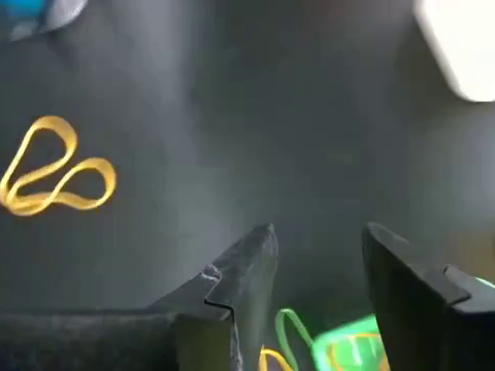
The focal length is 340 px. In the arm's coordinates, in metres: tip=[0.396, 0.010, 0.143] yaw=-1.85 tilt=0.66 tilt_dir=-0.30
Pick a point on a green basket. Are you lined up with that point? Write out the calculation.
Green basket: at (350, 344)
Where the gripper would land, going straight down: (303, 267)
Error right in the picture: about 0.023 m
Error up in the picture: about -0.045 m
Picture right, in the arm's axes = (cos(yaw), sin(yaw)) = (cos(-1.85), sin(-1.85)) = (-0.276, -0.961)
Picture up, in the arm's axes = (-sin(yaw), cos(yaw)) = (0.961, -0.276)
Move = error right * picture right + error up * picture up = 0.023 * (-0.276, -0.961) + (-0.045) * (0.961, -0.276) = (-0.050, -0.010) m
New position = tip + move = (0.396, 0.010) + (-0.050, -0.010) = (0.346, 0.000) m
Distance to move = sqrt((-0.050)^2 + (-0.010)^2) = 0.051 m
Lined up (within 0.02 m)? 0.051 >= 0.02, so no
